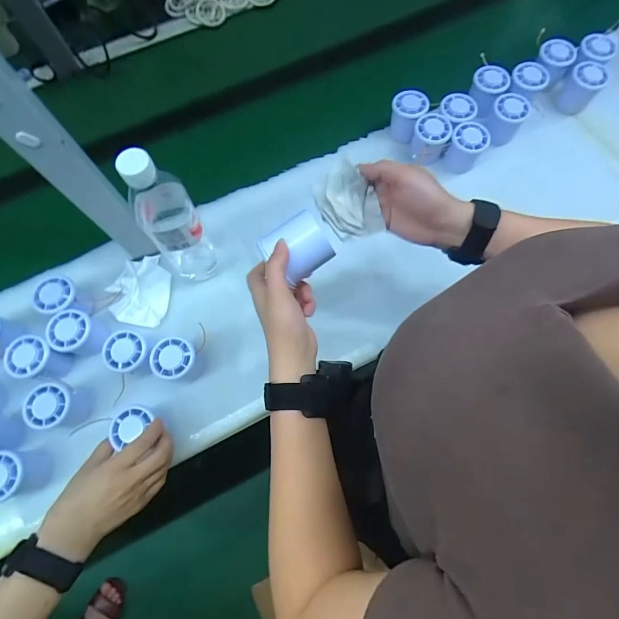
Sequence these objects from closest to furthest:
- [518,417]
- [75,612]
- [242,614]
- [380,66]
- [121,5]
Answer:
[518,417] < [121,5] < [380,66] < [75,612] < [242,614]

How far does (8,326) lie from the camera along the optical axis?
0.522 meters

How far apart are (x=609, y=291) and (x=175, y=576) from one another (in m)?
1.422

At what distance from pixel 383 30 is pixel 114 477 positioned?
88.2cm

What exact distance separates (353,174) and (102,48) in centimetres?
65.1

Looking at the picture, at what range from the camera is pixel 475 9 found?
0.756 meters

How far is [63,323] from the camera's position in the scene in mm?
475

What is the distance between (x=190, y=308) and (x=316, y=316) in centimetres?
18.6

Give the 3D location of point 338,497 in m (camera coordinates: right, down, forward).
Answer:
(0.023, 0.147, 0.285)

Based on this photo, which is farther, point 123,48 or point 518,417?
point 123,48

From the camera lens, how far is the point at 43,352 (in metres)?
0.470

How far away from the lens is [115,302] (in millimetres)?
535

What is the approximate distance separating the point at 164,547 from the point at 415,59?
1511 mm

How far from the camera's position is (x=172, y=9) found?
2.412ft

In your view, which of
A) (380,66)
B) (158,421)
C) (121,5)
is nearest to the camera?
(158,421)

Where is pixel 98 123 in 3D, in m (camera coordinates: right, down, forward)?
(-0.438, -0.385, 0.757)

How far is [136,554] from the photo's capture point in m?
1.100

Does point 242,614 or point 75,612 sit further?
point 242,614

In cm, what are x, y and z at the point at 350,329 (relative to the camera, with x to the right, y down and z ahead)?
(6.0, 2.8, 52.9)

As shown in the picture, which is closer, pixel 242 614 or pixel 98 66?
pixel 98 66

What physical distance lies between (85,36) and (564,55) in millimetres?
871

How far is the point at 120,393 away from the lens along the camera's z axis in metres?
0.489

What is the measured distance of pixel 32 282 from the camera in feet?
1.796
